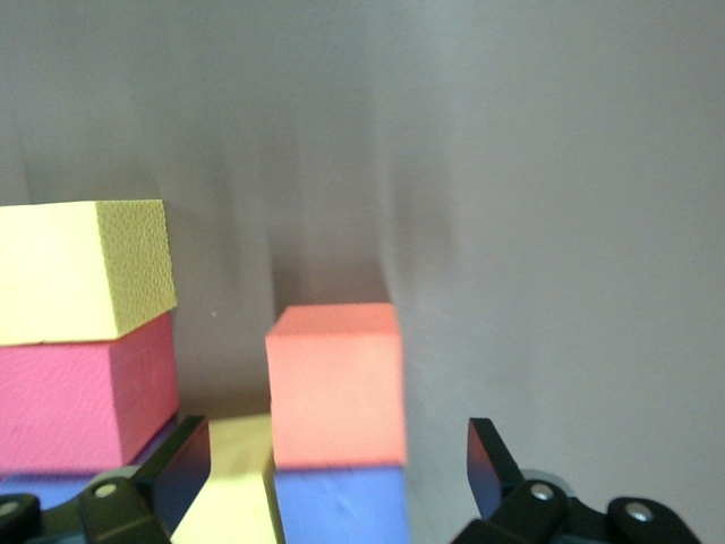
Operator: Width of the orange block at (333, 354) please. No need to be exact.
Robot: 2 inches
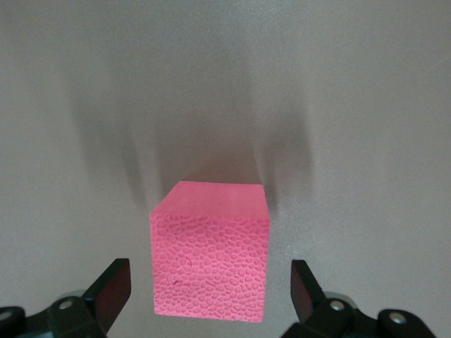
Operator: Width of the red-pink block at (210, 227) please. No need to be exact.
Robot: 2 inches
